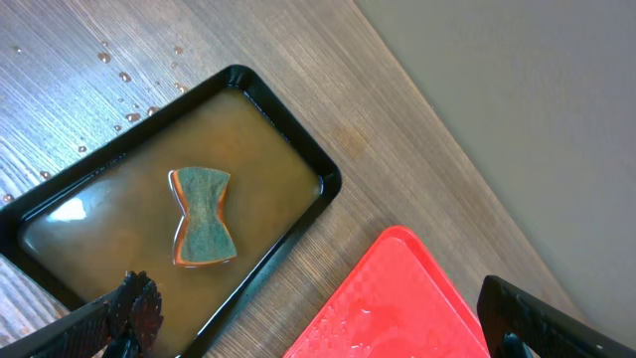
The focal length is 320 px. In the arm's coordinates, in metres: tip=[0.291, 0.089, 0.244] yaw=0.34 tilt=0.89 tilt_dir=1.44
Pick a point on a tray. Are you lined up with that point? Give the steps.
Tray: pixel (237, 78)
Where the gripper would land if it went straight down: (186, 284)
Error right in the picture ≈ 0.025 m
Error up in the picture ≈ 0.227 m
Picture right, in the arm's axes = (cos(yaw), sin(yaw)) = (cos(0.34), sin(0.34)) = (0.943, 0.333)
Picture up, in the arm's axes = (-sin(yaw), cos(yaw)) = (-0.333, 0.943)
Move = error right * picture right + error up * picture up = 0.025 * (0.943, 0.333) + 0.227 * (-0.333, 0.943) = (-0.052, 0.222) m
Goal = tip + move = (0.291, 0.089) + (-0.052, 0.222) = (0.239, 0.311) m
Length of the move = sqrt((-0.052)^2 + 0.222^2) = 0.228 m
Lined up (within 0.02 m)? 0.228 >= 0.02, so no
